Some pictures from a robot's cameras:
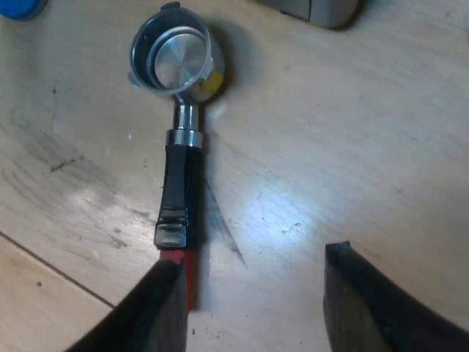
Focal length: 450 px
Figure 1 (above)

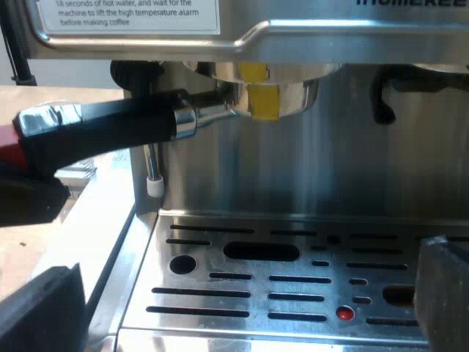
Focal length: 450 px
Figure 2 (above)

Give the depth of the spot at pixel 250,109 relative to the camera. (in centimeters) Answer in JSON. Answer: {"result_cm": 24.4}
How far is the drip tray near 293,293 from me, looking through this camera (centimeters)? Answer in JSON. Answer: {"result_cm": 29.9}
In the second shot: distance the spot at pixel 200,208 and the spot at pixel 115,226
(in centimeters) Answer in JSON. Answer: {"result_cm": 7.0}
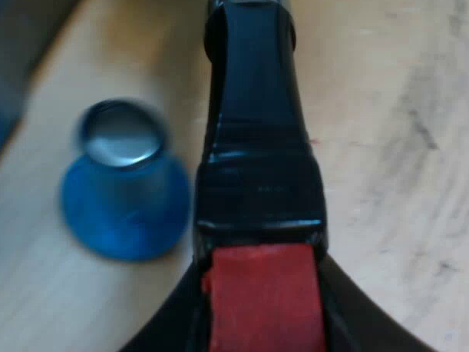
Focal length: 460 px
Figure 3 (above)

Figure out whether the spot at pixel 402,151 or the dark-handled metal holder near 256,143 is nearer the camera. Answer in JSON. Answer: {"result": "dark-handled metal holder near 256,143"}
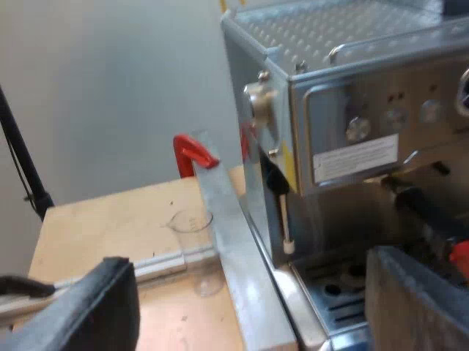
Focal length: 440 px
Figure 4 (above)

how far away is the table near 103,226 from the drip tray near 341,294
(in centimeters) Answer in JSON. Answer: {"result_cm": 43.5}
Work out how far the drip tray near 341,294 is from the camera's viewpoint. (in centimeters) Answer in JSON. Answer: {"result_cm": 47.9}
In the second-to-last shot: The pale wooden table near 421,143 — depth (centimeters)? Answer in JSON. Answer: {"result_cm": 23.7}
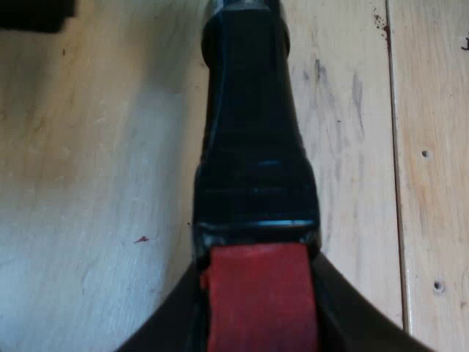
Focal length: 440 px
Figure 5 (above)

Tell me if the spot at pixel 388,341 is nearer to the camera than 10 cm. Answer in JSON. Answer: {"result": true}
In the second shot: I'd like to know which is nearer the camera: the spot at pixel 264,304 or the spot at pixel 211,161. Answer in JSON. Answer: {"result": "spot at pixel 264,304"}
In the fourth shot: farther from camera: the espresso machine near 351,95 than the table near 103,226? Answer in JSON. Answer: {"result": false}
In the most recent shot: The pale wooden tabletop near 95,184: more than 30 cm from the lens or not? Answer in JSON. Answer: {"result": false}
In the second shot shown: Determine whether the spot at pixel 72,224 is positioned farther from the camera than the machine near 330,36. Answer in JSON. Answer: {"result": true}
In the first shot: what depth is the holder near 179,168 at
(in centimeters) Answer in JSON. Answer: {"result_cm": 30.6}
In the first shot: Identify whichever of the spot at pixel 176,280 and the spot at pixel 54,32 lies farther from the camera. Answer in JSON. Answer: {"result": "spot at pixel 54,32"}
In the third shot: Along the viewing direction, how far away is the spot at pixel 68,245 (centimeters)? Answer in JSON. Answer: {"result_cm": 18.4}
